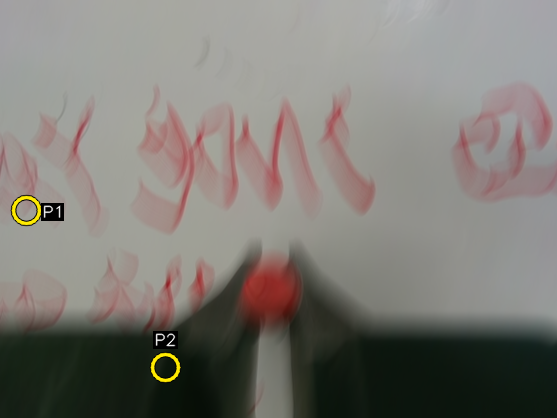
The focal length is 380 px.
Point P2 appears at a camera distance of 36 mm.
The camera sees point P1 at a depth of 198 mm.
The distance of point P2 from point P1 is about 204 mm.
